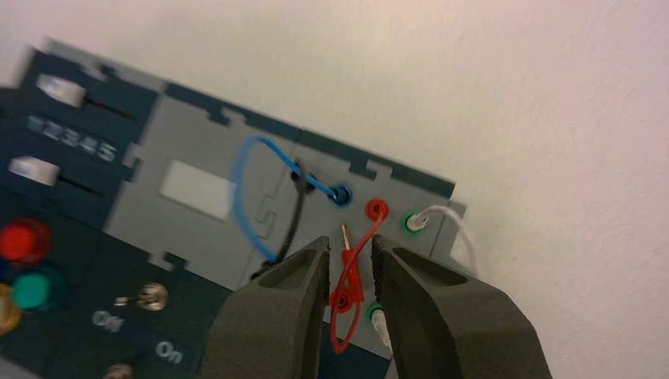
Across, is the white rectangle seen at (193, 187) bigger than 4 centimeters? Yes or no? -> No.
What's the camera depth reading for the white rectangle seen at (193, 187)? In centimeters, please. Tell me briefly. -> 21.5 centimeters from the camera.
